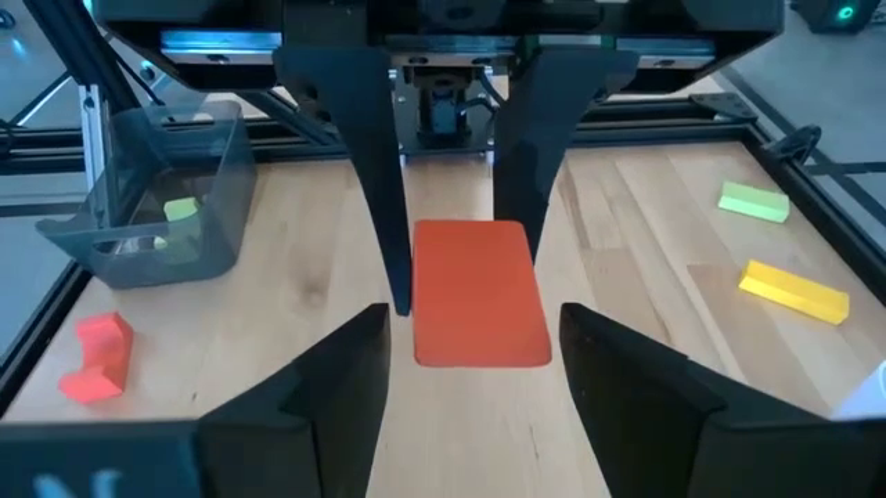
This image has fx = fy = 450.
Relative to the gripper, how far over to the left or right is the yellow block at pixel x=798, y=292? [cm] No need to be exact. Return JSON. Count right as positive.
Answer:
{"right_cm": 29}
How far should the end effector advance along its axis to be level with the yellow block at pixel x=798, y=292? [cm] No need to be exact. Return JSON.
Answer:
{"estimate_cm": 24}
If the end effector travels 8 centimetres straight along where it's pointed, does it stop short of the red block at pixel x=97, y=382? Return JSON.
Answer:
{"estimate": true}
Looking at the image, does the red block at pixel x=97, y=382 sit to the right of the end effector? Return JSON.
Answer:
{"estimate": false}
